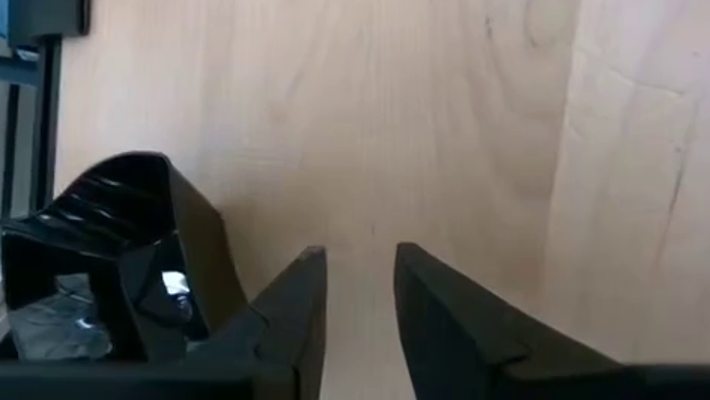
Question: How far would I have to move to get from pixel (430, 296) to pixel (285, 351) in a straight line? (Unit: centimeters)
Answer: Roughly 3.0 centimetres.

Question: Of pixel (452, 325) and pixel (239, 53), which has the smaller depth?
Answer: Pixel (452, 325).

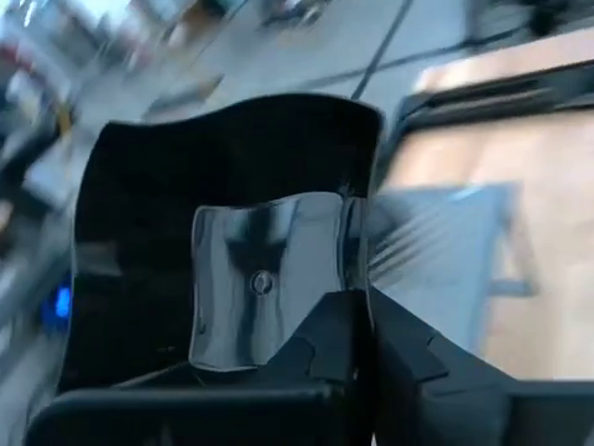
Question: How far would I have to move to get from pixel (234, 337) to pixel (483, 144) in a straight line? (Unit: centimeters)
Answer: Roughly 51.7 centimetres.

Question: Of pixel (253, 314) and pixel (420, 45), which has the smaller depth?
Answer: Pixel (253, 314).

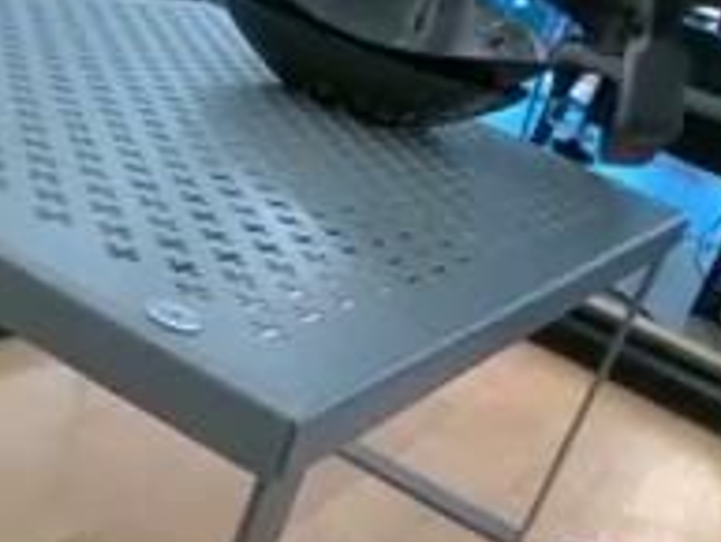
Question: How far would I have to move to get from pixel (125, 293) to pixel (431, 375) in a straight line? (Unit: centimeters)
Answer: Roughly 6.0 centimetres.

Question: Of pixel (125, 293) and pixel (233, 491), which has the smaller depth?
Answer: Pixel (125, 293).

